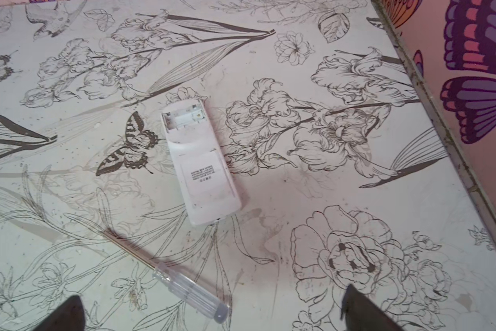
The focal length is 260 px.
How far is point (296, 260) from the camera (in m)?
0.253
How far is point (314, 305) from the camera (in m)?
0.235
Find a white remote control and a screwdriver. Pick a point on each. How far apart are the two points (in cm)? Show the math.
White remote control: pixel (205, 180), depth ≈ 27.8 cm
Screwdriver: pixel (179, 285), depth ≈ 23.4 cm
Gap in the image plane ≈ 8.6 cm
Depth gap = 27.8 − 23.4 = 4.4 cm
Total distance = √(gap in the image plane² + depth gap²) = √(8.6² + 4.4²) = 9.7 cm
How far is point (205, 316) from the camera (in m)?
0.236
